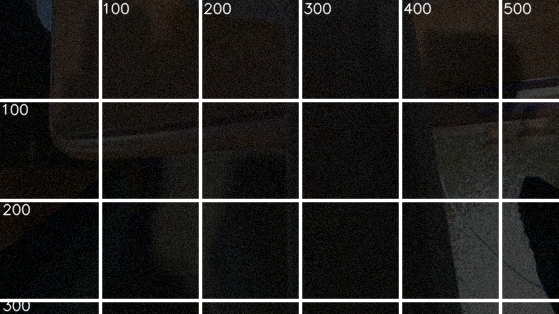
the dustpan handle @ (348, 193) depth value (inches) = 4.1
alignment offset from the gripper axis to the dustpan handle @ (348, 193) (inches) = right 0.2; down 0.1
